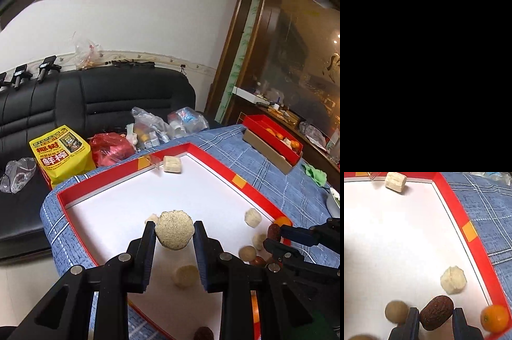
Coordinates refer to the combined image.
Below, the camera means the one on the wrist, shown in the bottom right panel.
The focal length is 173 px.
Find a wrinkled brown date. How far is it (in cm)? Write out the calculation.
Pixel: (436, 316)
Endpoints: (422, 326), (450, 298)
Size in the image = sqrt((450 - 422)**2 + (326 - 298)**2) = 40 px
Actual size ~ 2.8 cm
Distance from the camera = focal length * actual size / size in the image = 173 * 2.8 / 40 = 12.1 cm
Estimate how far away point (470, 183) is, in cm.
32.2
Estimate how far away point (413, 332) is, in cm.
9.2
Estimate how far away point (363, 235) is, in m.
0.179
